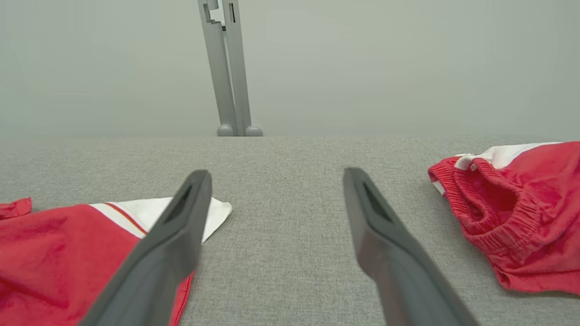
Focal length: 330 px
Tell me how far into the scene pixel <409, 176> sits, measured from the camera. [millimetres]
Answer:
361
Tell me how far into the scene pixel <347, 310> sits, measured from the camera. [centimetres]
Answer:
23.2
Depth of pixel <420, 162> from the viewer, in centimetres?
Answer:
38.5
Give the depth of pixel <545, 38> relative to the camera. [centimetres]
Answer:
61.3
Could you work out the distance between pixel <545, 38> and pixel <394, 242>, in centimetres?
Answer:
72.8
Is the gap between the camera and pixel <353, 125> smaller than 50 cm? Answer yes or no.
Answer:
No
